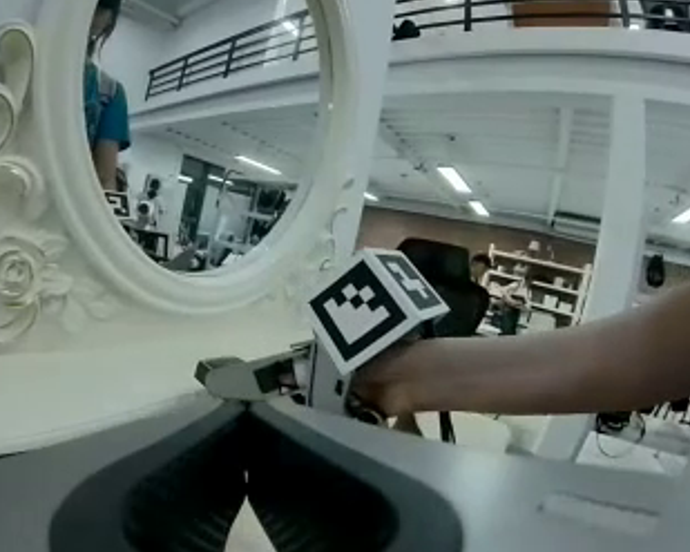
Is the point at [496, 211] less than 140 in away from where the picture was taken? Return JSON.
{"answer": false}
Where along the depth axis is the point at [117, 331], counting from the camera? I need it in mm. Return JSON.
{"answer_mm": 339}
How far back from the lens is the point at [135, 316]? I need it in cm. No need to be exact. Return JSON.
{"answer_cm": 35}
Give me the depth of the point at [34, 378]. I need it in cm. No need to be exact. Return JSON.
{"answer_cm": 23}
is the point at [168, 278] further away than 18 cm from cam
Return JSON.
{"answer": true}
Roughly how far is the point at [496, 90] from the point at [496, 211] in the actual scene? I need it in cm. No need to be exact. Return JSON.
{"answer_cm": 382}
